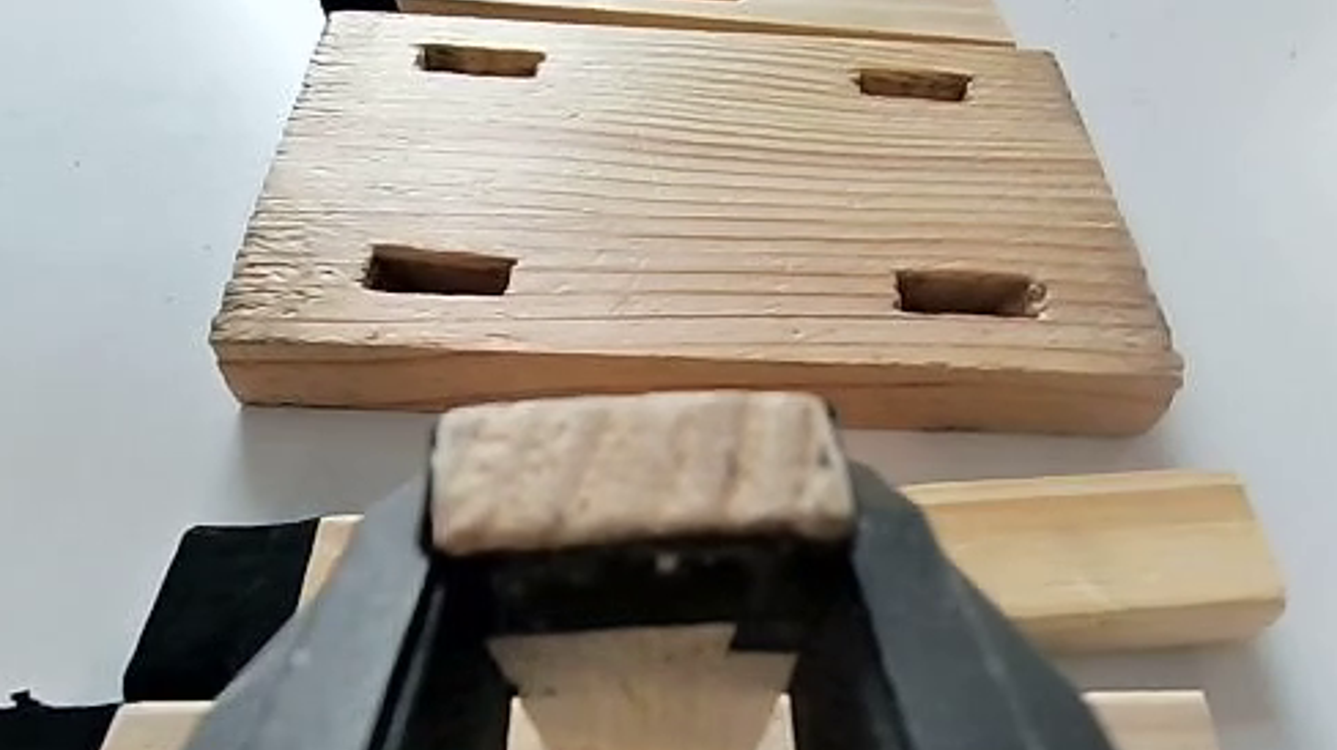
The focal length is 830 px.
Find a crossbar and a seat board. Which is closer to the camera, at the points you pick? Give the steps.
Crossbar: pixel (634, 474), depth: about 6.9 cm
Seat board: pixel (697, 236), depth: about 20.3 cm
Depths: 6.9 < 20.3
Closer to the camera: crossbar
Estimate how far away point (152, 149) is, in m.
0.237
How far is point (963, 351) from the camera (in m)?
0.189
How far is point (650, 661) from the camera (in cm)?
7.8
